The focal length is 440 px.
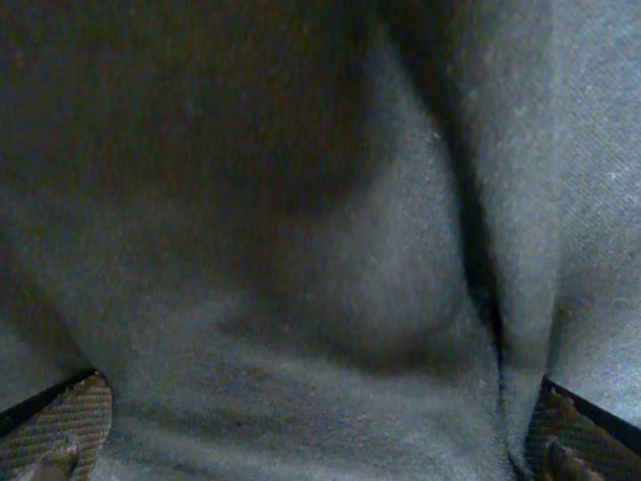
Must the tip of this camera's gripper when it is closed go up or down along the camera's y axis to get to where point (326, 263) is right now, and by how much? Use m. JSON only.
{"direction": "up", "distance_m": 0.029}

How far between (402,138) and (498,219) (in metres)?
0.023

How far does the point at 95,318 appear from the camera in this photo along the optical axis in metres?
0.089

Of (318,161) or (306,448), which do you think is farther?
(306,448)

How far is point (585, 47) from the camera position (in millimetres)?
68

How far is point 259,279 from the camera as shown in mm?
85

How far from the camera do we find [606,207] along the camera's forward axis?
7.9 cm

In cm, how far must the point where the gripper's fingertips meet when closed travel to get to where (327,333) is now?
1.7

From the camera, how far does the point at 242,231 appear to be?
0.082 m

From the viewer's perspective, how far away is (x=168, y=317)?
0.089 m

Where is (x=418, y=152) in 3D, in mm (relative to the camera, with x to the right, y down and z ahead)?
(17, -15, 74)

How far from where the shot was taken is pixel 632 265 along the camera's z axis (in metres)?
0.083

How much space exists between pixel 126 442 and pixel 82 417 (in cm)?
2.2

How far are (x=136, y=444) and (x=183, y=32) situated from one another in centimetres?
9.1

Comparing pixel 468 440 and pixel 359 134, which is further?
pixel 468 440

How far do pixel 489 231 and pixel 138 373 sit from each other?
3.08 inches

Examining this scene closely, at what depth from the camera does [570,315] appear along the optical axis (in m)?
0.087

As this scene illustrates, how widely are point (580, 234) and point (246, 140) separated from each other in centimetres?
6.4

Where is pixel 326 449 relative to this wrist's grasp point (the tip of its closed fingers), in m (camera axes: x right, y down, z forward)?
(0.003, 0.016, 0.008)

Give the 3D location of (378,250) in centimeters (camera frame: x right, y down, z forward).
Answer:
(1.1, 0.2, 8.1)

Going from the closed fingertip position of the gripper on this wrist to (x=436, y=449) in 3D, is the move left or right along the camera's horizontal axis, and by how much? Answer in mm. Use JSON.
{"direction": "right", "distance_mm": 29}

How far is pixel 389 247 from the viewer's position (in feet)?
0.265

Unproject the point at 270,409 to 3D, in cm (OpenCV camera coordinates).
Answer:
(-1.1, 3.8, 9.8)

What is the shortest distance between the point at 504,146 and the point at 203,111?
0.051 metres
